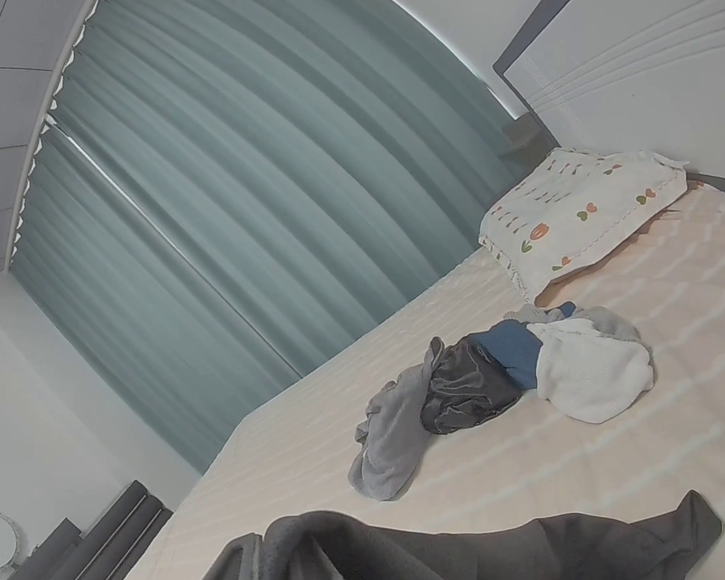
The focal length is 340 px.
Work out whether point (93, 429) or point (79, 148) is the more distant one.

Point (93, 429) is further.

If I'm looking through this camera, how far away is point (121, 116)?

Looks like 1.58m.

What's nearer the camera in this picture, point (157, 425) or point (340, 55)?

Pretty sure it's point (340, 55).

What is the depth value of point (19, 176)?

1.68m, roughly.

